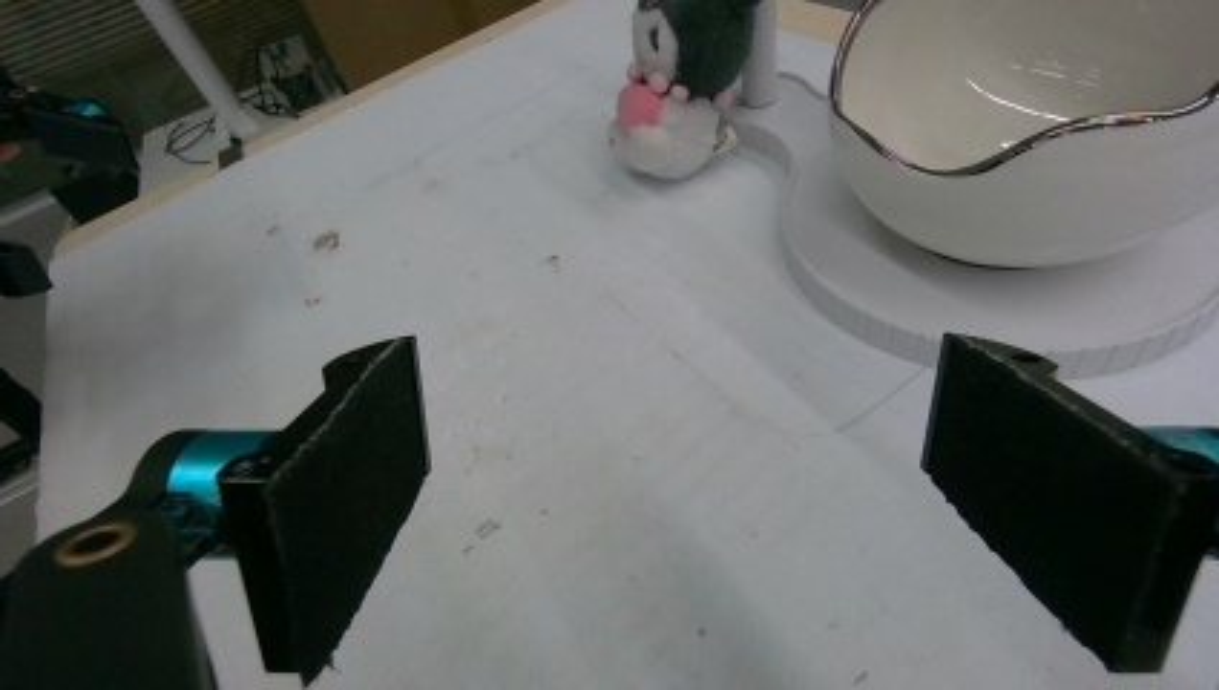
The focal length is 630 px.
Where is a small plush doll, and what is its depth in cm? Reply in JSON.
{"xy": [691, 35], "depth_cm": 28.5}
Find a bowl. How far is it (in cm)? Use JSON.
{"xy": [1056, 176], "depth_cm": 17.7}
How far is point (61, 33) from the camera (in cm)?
221.2
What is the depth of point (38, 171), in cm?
218.6
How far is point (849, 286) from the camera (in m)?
0.245
